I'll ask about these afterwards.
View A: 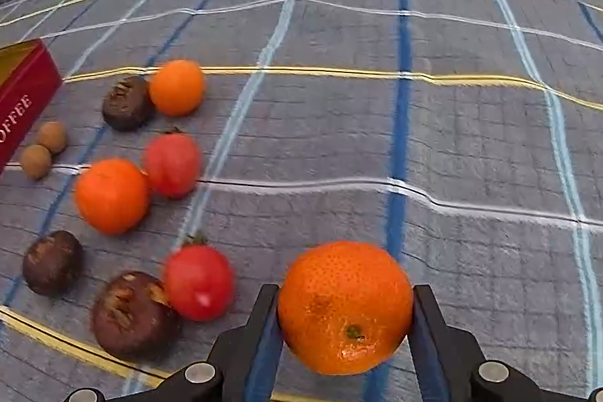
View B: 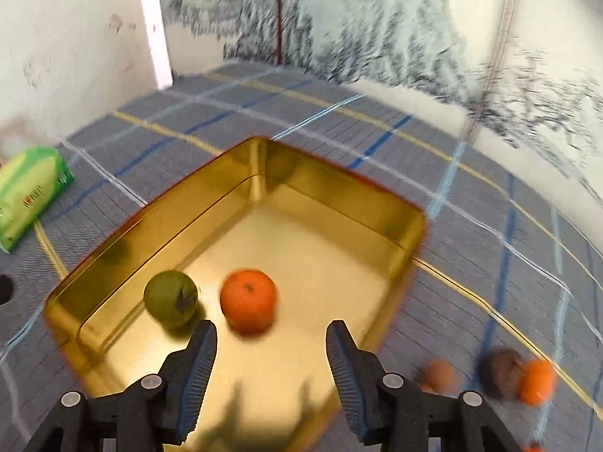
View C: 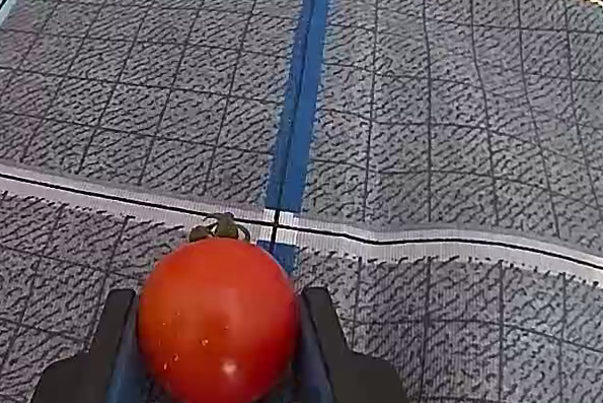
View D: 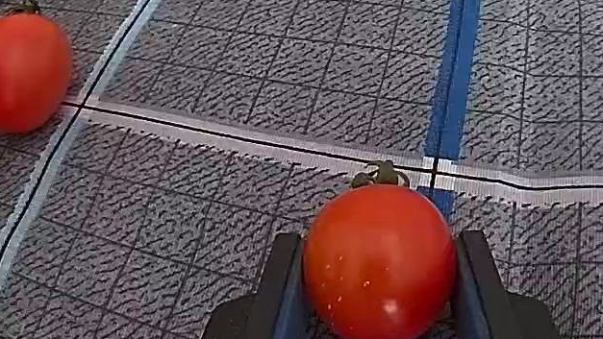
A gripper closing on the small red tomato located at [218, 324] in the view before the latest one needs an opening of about 1.2 inches.
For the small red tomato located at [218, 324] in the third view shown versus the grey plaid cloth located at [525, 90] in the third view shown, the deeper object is the grey plaid cloth.
